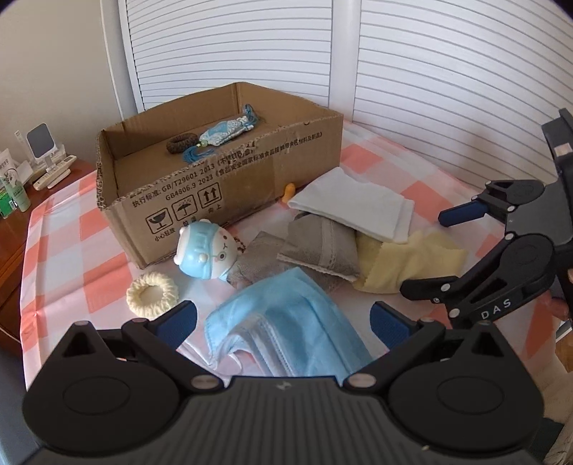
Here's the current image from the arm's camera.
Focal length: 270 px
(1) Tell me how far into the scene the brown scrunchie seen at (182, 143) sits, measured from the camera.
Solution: approx. 331 millimetres
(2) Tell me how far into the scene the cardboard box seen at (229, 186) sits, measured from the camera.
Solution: approx. 226 millimetres
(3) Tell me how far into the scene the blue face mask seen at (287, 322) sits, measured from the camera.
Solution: approx. 121 millimetres
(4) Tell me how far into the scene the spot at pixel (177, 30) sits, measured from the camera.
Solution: approx. 521 millimetres
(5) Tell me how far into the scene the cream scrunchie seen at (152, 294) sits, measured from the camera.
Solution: approx. 199 millimetres
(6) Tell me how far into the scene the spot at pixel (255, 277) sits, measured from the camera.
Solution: approx. 190 millimetres
